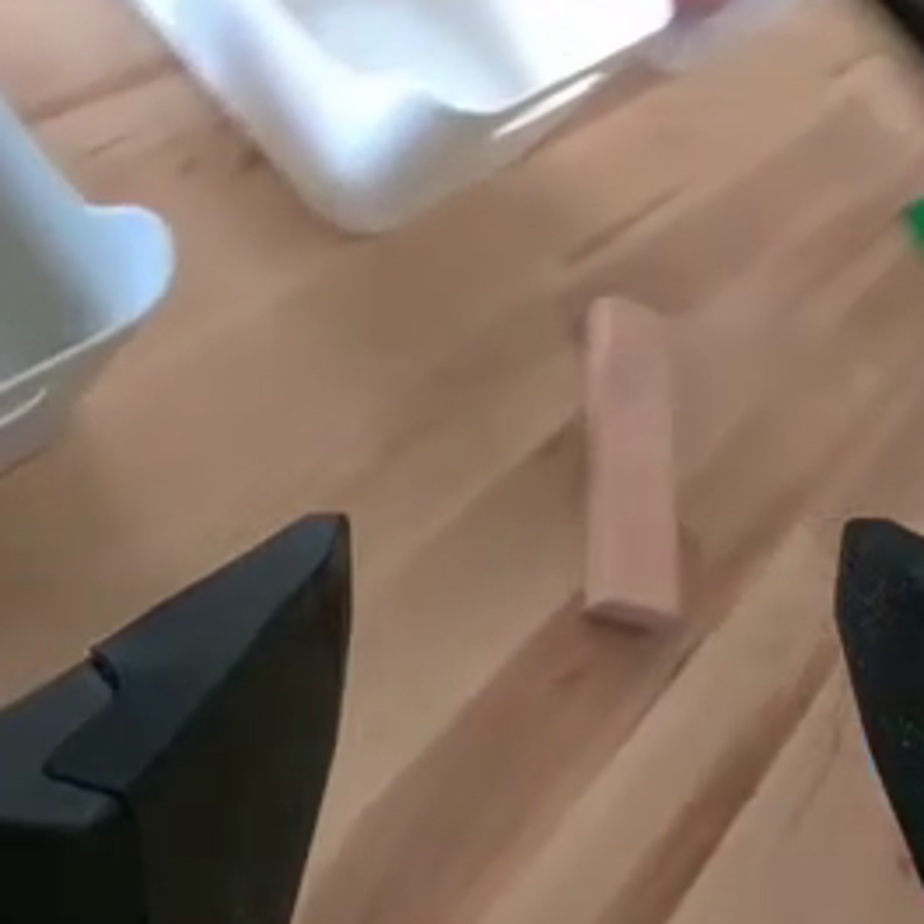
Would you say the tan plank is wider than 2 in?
no
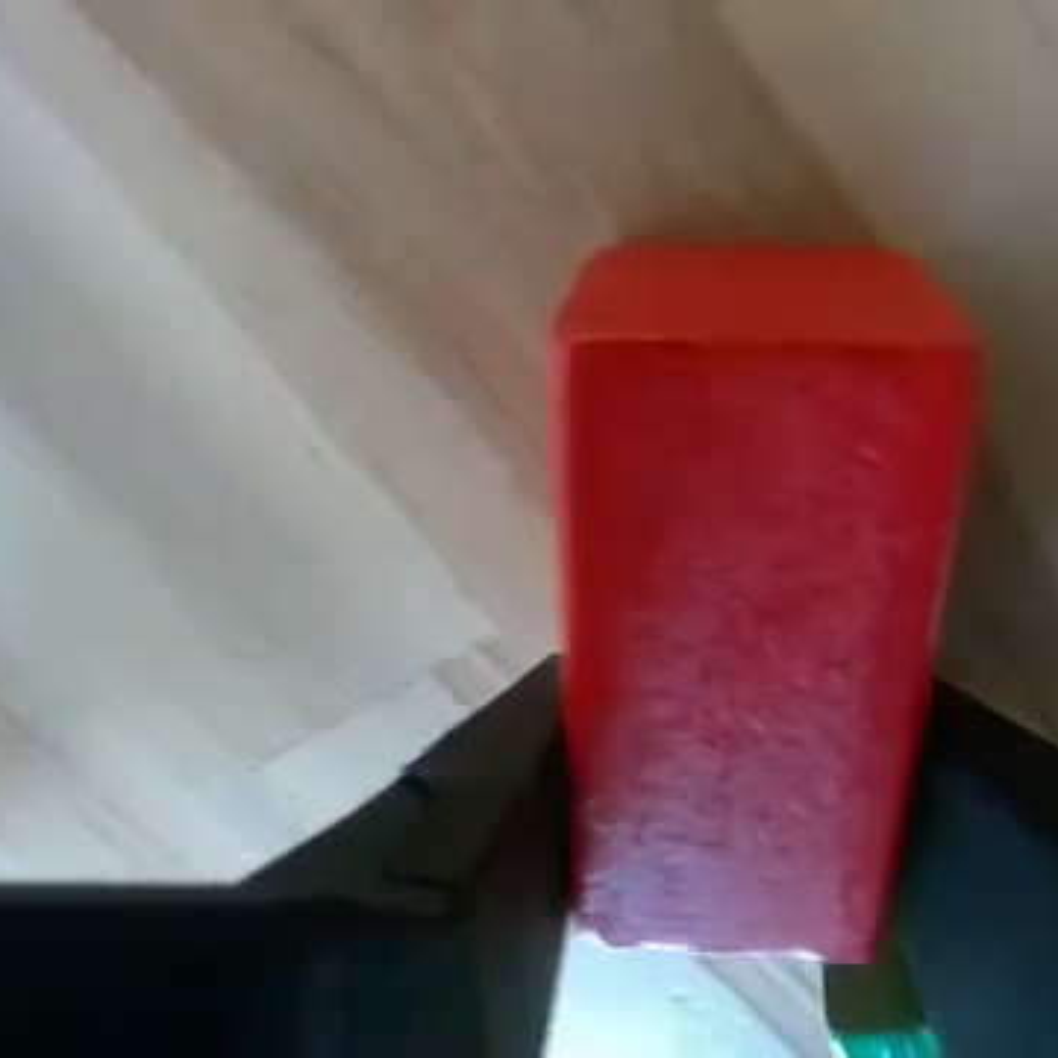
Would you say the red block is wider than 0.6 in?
yes
